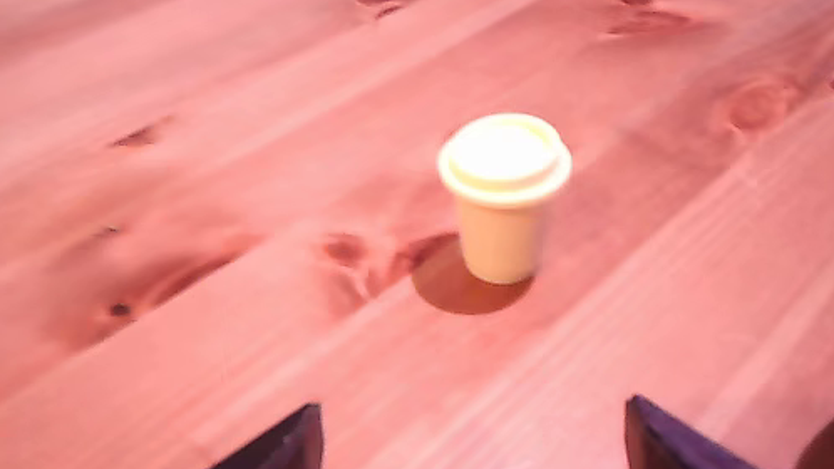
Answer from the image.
* **the cup @ [504, 164] span across (inches):** 1.2
* **the cup @ [504, 164] longest visible dimension (inches):** 1.9
